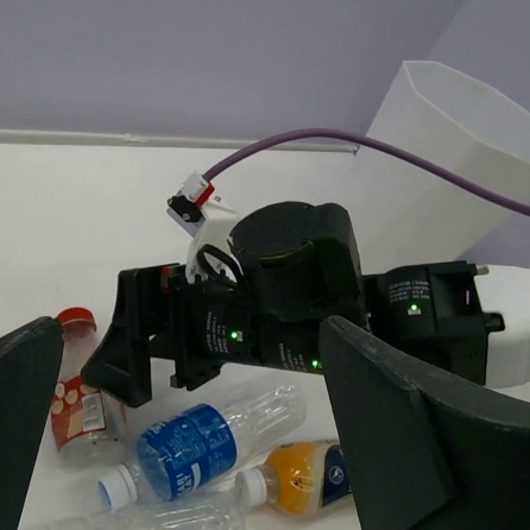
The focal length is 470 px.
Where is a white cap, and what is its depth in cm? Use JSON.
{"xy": [117, 486], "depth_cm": 37.3}
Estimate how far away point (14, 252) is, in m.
0.53
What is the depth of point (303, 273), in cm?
26.4
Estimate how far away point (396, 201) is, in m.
0.54
